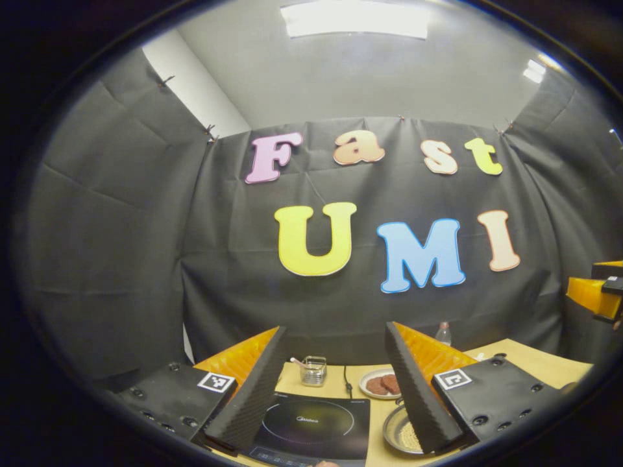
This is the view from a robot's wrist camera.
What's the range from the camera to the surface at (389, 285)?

77.2 centimetres

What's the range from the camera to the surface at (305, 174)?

98.0 centimetres

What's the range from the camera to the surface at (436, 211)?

80.6 centimetres

